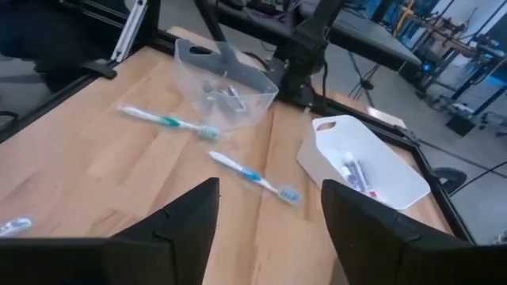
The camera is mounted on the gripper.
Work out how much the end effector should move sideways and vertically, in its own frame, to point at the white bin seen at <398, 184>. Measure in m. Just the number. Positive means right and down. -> [0.253, 0.173]
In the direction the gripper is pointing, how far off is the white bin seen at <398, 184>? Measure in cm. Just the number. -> 30.6
